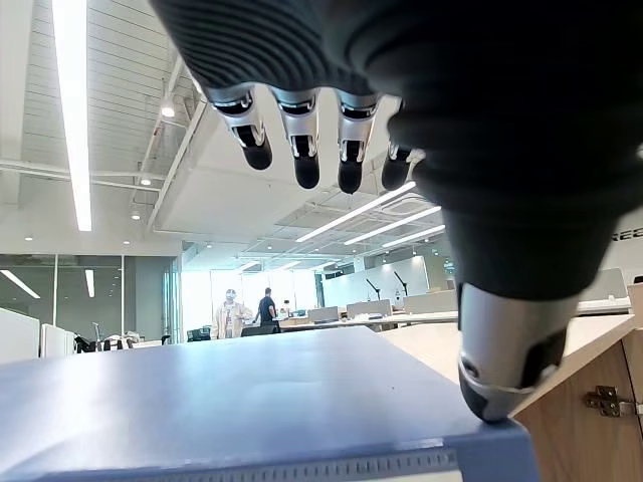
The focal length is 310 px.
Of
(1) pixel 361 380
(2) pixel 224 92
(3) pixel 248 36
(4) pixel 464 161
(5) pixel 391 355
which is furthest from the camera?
(5) pixel 391 355

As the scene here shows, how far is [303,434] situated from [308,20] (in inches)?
4.15

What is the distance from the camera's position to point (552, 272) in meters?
0.05

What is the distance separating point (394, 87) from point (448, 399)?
9.2 centimetres

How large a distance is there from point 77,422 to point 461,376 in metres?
0.14

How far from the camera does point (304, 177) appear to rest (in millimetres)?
199

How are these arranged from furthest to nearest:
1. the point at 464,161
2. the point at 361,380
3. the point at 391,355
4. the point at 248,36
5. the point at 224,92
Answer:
the point at 391,355 → the point at 361,380 → the point at 224,92 → the point at 248,36 → the point at 464,161

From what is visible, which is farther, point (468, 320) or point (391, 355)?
point (391, 355)

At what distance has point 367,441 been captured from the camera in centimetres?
8.3

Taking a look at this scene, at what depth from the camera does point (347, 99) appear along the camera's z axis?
137mm

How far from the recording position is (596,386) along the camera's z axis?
1.619ft

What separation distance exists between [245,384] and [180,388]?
3.5 cm

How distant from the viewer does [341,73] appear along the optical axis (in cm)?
8.2

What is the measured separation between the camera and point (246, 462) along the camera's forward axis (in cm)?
8.2

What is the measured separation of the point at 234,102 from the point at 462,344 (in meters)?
0.12

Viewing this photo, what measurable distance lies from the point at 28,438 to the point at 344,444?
0.380 ft

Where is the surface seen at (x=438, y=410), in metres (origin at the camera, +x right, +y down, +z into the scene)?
(0.033, 0.045, 0.094)

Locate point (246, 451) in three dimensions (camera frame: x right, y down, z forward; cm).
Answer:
(-2.2, 5.3, 8.7)

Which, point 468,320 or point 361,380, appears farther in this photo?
point 361,380

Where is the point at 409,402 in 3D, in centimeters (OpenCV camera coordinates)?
(2.7, 4.7, 10.2)

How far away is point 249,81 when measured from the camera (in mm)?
95

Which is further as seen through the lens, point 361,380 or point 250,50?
point 361,380

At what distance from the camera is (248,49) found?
0.08m
